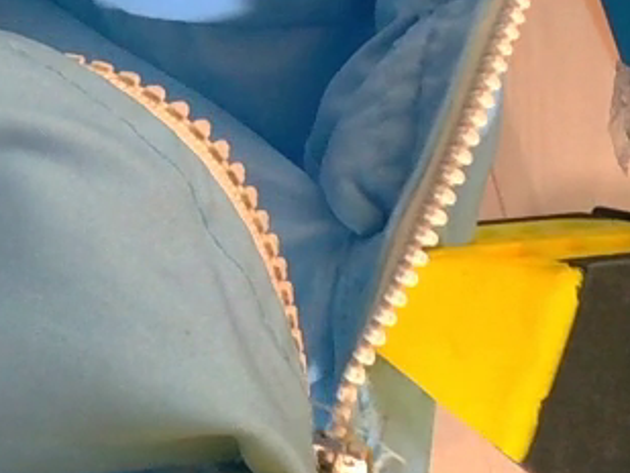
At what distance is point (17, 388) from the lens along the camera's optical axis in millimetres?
89

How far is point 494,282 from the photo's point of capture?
134 millimetres

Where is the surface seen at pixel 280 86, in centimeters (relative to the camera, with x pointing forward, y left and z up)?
(16.9, 0.7, 3.2)

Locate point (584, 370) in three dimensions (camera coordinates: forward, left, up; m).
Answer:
(0.131, -0.044, -0.022)

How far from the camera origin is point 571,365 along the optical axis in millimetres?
131

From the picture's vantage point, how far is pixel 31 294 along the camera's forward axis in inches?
3.55

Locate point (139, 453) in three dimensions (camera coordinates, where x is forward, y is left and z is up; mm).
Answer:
(91, 20, -25)

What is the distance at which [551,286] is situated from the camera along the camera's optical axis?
0.129 metres

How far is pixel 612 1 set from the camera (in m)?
0.712

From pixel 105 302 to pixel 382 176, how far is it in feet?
0.199

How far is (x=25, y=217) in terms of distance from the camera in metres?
0.092

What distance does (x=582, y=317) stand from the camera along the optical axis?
130 mm

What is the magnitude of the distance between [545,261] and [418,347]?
0.026 m

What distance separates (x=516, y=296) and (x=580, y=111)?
0.643 metres

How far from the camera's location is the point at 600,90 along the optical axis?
719mm
